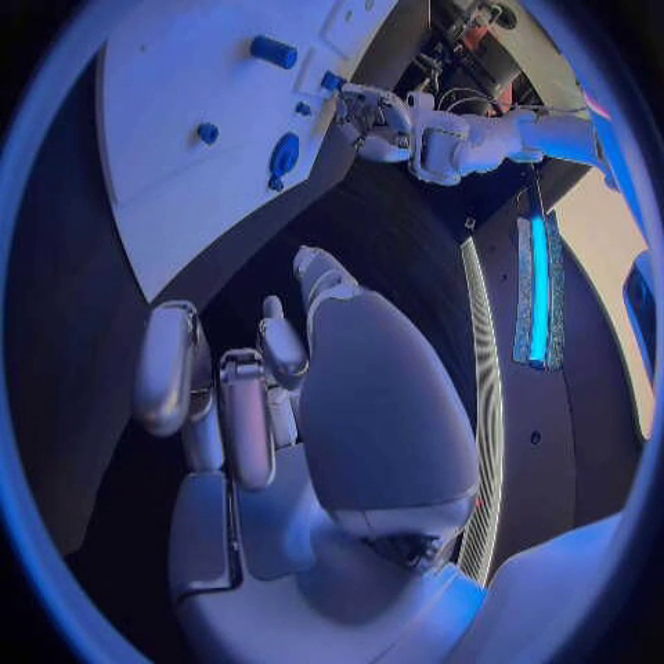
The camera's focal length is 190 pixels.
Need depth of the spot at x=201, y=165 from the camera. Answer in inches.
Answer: About 4.9in.
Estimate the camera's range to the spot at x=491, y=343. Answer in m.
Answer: About 1.289m.
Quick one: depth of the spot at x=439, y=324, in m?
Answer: About 1.273m.
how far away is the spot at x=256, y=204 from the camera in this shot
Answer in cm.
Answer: About 26.8cm.
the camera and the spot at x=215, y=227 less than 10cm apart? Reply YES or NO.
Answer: NO.
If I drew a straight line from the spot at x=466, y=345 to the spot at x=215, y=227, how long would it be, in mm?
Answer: About 1843mm.
